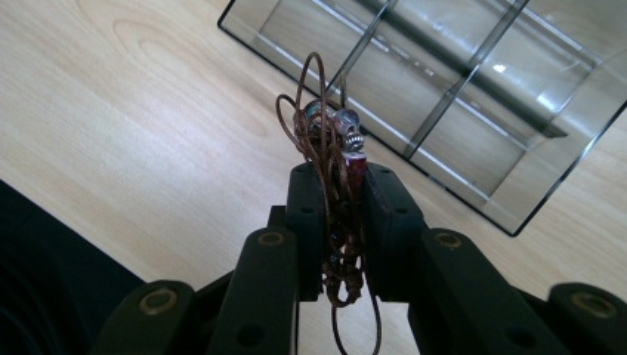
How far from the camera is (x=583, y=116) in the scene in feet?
0.621

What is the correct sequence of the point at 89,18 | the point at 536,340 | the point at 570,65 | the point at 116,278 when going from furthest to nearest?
the point at 116,278
the point at 89,18
the point at 570,65
the point at 536,340

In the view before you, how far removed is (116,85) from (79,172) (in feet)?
0.220

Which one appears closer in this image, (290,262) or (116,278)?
(290,262)

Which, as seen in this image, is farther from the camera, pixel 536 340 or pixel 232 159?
pixel 232 159

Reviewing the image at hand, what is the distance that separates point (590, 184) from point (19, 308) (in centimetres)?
44.1

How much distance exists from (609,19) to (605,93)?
0.134 feet

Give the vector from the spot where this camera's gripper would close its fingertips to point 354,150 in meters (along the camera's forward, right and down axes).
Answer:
(-0.009, 0.004, -0.015)

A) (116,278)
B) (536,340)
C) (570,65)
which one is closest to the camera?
(536,340)

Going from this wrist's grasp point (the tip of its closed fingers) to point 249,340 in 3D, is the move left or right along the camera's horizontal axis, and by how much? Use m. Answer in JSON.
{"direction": "left", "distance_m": 0.018}

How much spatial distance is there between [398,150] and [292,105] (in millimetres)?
72

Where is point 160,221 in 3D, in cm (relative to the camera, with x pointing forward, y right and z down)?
(22.1, -10.5, 3.0)

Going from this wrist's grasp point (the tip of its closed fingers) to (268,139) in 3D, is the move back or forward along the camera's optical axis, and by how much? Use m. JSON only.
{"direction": "forward", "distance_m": 0.096}

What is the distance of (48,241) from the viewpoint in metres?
0.266

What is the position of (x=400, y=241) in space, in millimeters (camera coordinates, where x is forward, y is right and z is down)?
(76, 21, 15)

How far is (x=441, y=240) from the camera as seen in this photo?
0.236 feet

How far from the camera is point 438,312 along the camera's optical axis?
2.43 inches

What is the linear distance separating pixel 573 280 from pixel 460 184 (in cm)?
9.3

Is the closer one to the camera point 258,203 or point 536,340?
point 536,340

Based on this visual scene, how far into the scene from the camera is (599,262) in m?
0.197

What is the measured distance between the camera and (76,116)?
0.720 feet

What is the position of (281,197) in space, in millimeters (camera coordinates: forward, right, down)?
(211, -20, 13)

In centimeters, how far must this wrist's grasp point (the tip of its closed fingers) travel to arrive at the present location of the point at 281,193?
10.3

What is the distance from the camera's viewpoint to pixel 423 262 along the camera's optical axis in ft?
0.228

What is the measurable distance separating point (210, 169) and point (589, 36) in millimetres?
241

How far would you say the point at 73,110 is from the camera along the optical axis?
21.9cm

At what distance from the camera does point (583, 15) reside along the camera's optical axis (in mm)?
183
